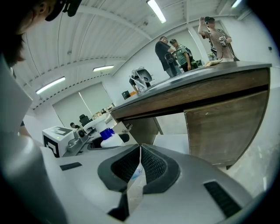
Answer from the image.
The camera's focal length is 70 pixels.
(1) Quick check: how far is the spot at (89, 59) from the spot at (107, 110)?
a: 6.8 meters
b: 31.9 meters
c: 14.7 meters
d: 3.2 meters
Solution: d
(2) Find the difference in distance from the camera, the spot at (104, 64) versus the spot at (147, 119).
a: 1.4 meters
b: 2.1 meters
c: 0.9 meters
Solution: b
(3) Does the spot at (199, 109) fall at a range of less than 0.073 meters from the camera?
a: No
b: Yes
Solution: a
